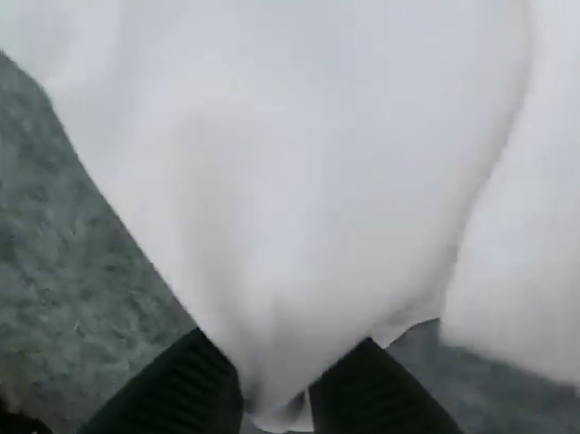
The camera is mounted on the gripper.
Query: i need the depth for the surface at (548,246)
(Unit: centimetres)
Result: 11.0cm
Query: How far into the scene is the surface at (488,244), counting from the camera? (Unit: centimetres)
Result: 11.3cm
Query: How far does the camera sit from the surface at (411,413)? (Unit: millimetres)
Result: 86mm
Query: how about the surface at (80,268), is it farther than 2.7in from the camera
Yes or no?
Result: yes
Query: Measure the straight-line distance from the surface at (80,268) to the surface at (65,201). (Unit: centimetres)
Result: 2.7cm
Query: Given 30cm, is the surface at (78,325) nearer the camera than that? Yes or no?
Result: yes
